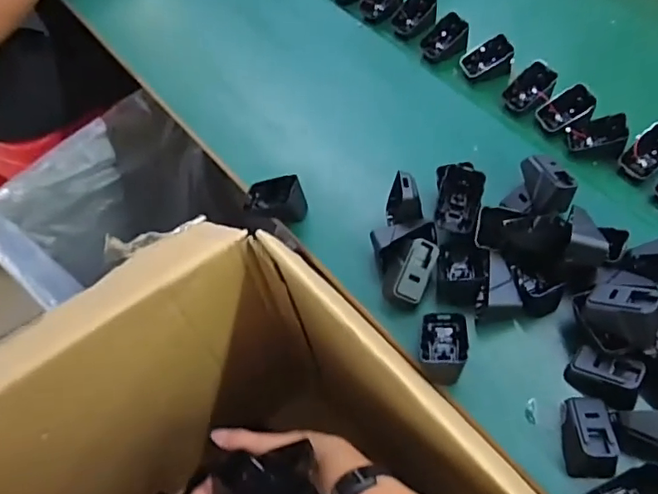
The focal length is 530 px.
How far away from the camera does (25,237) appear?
0.883 metres

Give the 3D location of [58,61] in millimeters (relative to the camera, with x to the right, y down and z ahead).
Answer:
(-446, -311, 1021)

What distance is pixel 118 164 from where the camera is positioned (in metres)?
0.968

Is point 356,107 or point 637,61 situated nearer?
point 356,107

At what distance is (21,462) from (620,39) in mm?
1085

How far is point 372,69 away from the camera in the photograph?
78.8 centimetres

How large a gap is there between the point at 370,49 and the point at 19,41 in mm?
588

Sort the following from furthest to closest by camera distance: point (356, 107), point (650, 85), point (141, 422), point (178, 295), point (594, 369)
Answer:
1. point (650, 85)
2. point (356, 107)
3. point (141, 422)
4. point (178, 295)
5. point (594, 369)

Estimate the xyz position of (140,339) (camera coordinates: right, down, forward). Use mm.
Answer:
(-165, 85, 511)

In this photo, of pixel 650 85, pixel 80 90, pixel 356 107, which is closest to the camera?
pixel 356 107

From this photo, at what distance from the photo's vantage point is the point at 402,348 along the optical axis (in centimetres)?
51.4

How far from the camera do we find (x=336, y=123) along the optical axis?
0.790m

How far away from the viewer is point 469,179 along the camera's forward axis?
54.7cm

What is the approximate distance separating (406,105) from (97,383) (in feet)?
1.691

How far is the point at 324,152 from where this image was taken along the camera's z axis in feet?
2.578

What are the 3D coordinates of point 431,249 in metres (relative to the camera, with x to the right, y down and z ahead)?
(0.106, 0.003, 0.525)

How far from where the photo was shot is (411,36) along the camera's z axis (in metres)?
0.785

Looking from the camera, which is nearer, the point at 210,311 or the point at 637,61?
the point at 210,311

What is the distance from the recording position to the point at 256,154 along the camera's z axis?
804 millimetres

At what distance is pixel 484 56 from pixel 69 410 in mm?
632

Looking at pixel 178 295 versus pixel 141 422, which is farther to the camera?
pixel 141 422

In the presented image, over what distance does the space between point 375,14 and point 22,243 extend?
0.619 m

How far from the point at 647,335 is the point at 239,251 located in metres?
0.380
